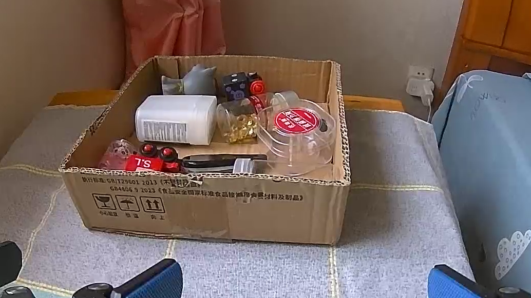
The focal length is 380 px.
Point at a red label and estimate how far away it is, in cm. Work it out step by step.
Pixel: (295, 122)
Endpoints: (274, 121), (319, 121)
Apparent size = 319 - 274 = 45 px
True size ≈ 4.6 cm
Depth = focal length · true size / apparent size = 380 · 4.6 / 45 = 38.8 cm
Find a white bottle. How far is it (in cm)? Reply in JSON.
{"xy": [175, 119], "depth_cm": 38.6}
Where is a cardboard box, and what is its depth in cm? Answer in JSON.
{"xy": [258, 207], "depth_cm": 30.9}
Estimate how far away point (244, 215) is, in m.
0.314
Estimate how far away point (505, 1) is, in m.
0.851
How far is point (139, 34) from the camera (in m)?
0.817
